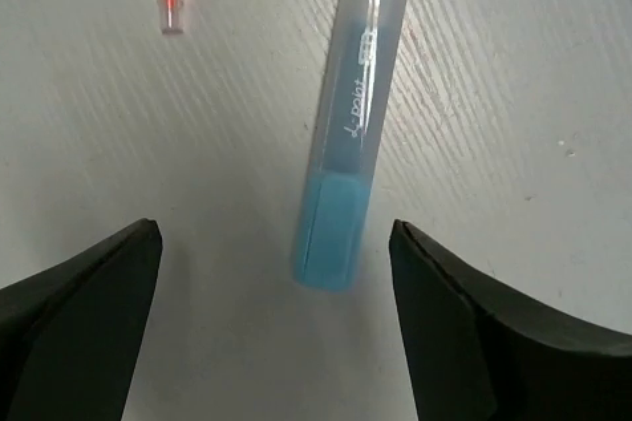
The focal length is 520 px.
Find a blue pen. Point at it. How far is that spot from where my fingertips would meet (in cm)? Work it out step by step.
Where the fingertips would meet: pixel (274, 233), depth: about 14.9 cm
Blue pen: pixel (371, 1), depth: about 18.7 cm
Ahead = object depth - fingertip depth = 18.7 - 14.9 = 3.8 cm
Right of the fingertips: about 3.3 cm
Down from the fingertips: about -7.9 cm
Straight-line distance = sqrt(ahead^2 + right^2 + down^2) = sqrt(3.8^2 + 3.3^2 + (-7.9)^2) = 9.4 cm
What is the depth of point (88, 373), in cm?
10.0
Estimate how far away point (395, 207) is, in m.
0.202
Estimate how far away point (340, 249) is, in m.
0.190
